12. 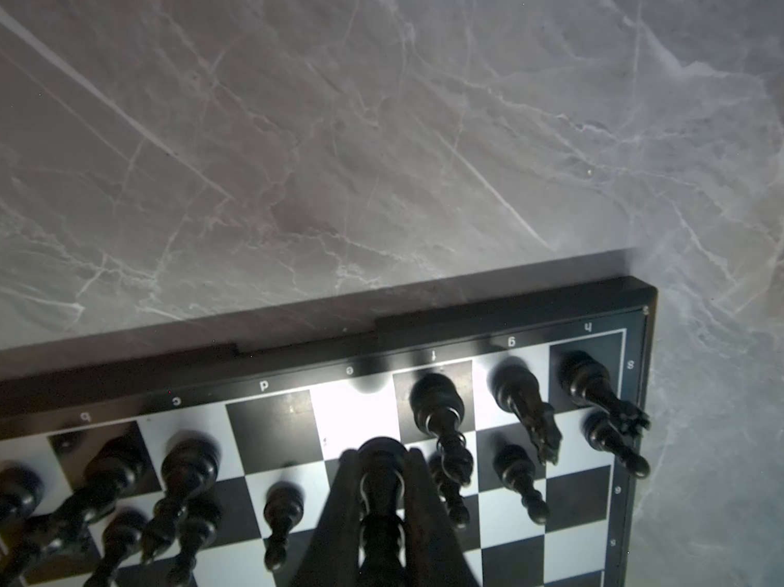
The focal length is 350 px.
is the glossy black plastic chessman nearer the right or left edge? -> left
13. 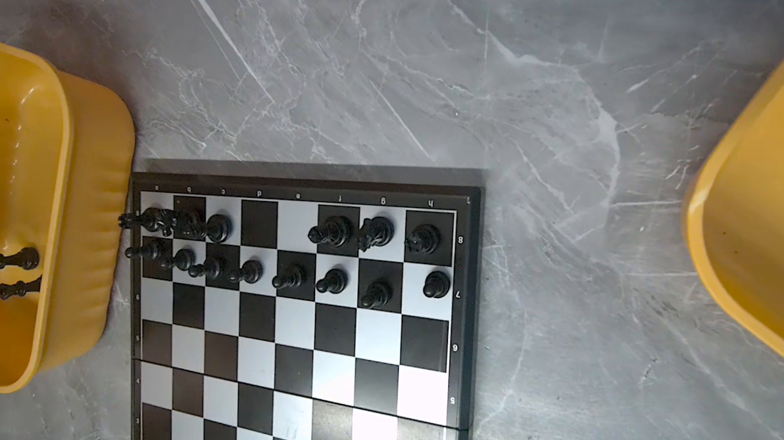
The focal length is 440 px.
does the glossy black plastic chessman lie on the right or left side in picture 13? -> left
